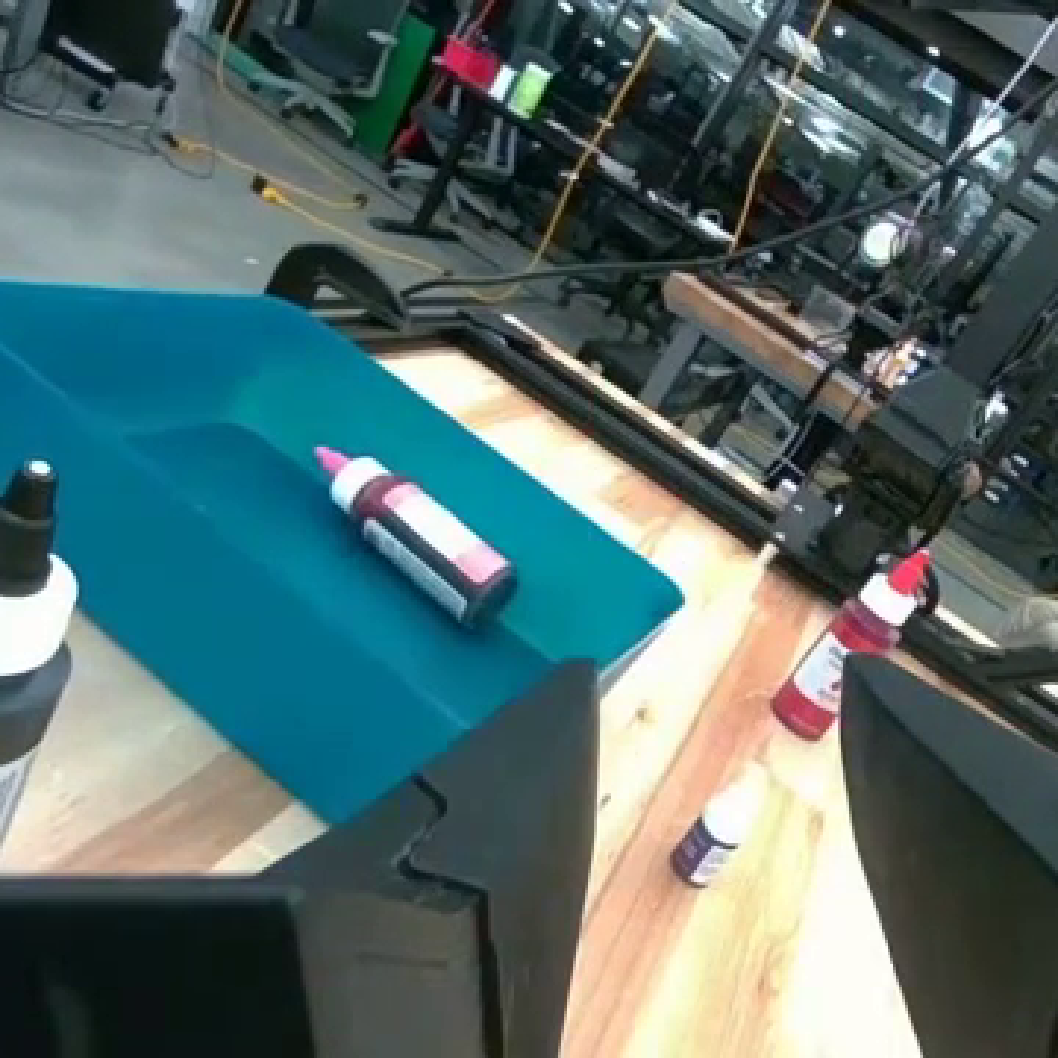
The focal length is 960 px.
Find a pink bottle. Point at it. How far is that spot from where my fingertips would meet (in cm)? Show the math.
Where the fingertips would meet: at (729, 707), depth ≈ 11.0 cm
Pink bottle: at (865, 627), depth ≈ 52.3 cm
Ahead = object depth − fingertip depth = 52.3 − 11.0 = 41.3 cm
Right of the fingertips ≈ 11.3 cm
Down from the fingertips ≈ 2.9 cm
Distance = √(ahead² + right² + down²) = √(41.3² + 11.3² + 2.9²) = 42.9 cm
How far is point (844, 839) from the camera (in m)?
0.464
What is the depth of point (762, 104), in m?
3.503
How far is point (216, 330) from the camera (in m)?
0.446
